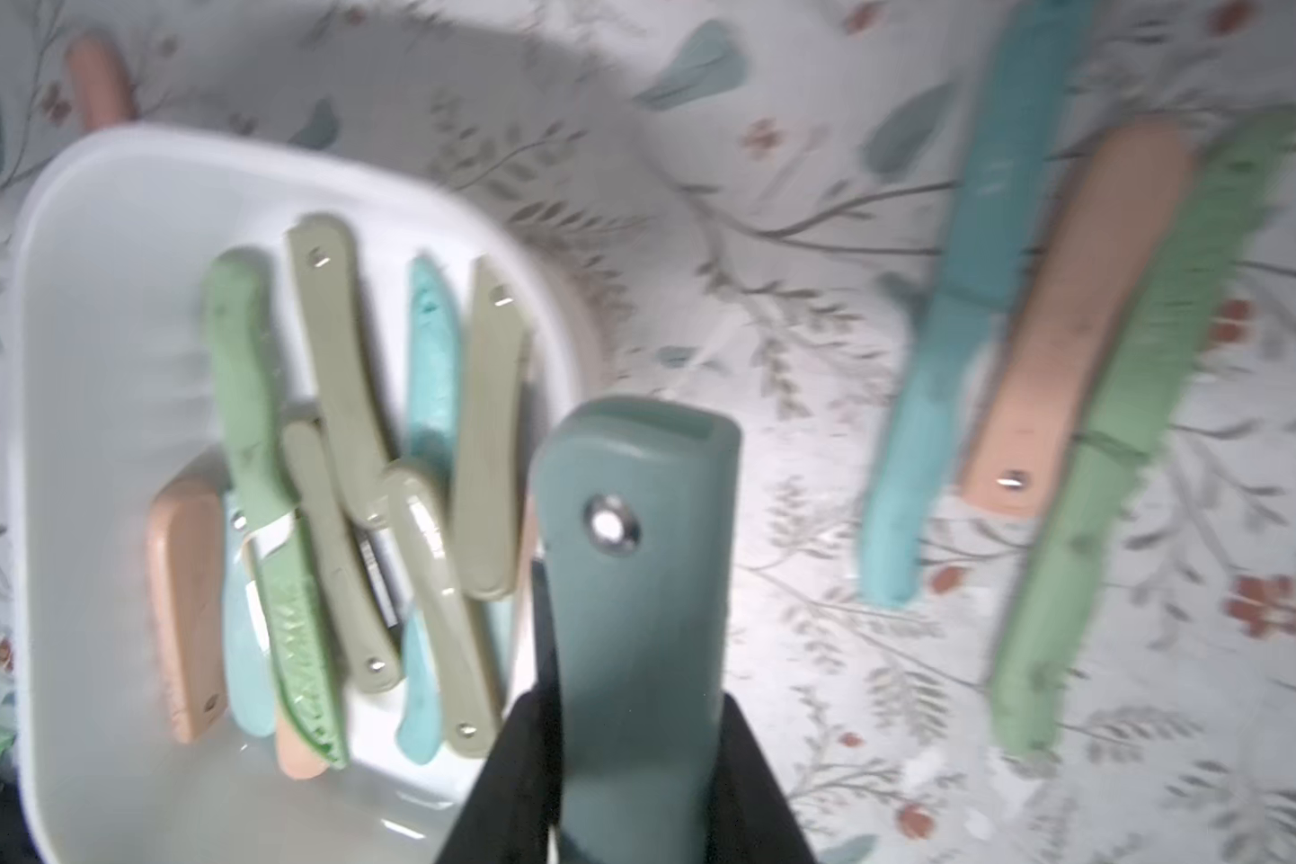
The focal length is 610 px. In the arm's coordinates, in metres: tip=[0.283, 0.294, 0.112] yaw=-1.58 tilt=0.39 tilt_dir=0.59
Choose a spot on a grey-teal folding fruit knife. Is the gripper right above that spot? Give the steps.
Grey-teal folding fruit knife: at (638, 564)
Going straight down, the gripper lands at: (641, 729)
Error right in the picture ≈ 0.004 m
Error up in the picture ≈ 0.034 m
Picture right, in the arm's axes = (cos(yaw), sin(yaw)) = (cos(-1.58), sin(-1.58)) = (-0.009, -1.000)
Picture up, in the arm's axes = (-sin(yaw), cos(yaw)) = (1.000, -0.009)
Move = error right × picture right + error up × picture up = 0.004 × (-0.009, -1.000) + 0.034 × (1.000, -0.009) = (0.034, -0.004) m
New position = tip + move = (0.283, 0.294) + (0.034, -0.004) = (0.317, 0.290) m
Distance to move = √(0.034² + (-0.004)²) = 0.034 m
Lined up (within 0.02 m)? 0.034 ≥ 0.02, so no
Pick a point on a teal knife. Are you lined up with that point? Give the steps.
Teal knife: at (973, 275)
Going straight down, the gripper lands at: (641, 729)
Error right in the picture ≈ 0.069 m
Error up in the picture ≈ 0.069 m
Picture right, in the arm's axes = (cos(yaw), sin(yaw)) = (cos(-1.58), sin(-1.58)) = (-0.009, -1.000)
Picture up, in the arm's axes = (-sin(yaw), cos(yaw)) = (1.000, -0.009)
Move = error right × picture right + error up × picture up = 0.069 × (-0.009, -1.000) + 0.069 × (1.000, -0.009) = (0.068, -0.070) m
New position = tip + move = (0.283, 0.294) + (0.068, -0.070) = (0.351, 0.224) m
Distance to move = √(0.068² + (-0.070)²) = 0.098 m
Lined up (within 0.02 m)? 0.098 ≥ 0.02, so no
